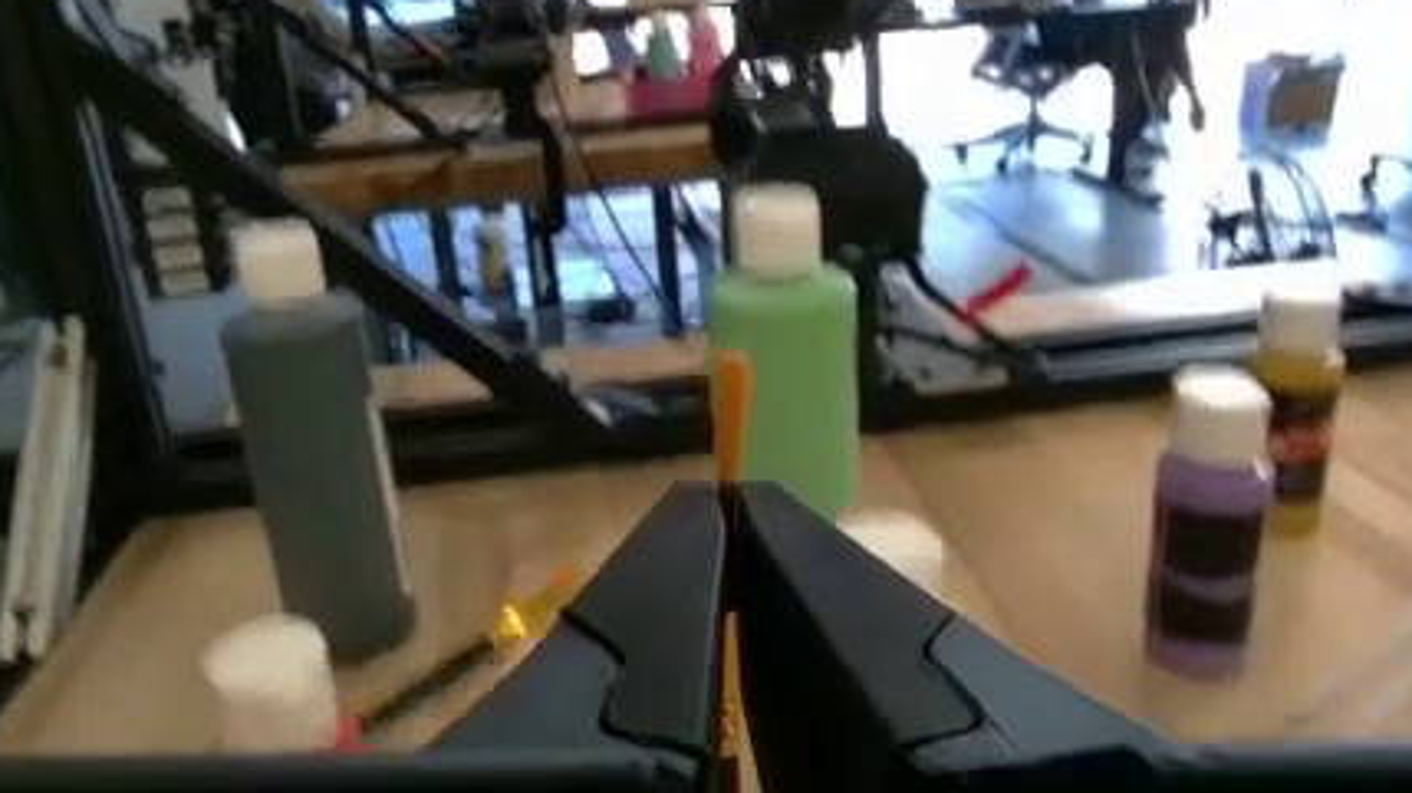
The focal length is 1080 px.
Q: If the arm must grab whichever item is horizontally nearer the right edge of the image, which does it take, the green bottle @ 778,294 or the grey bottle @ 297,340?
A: the green bottle
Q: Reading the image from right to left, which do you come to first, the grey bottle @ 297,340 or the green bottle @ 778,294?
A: the green bottle
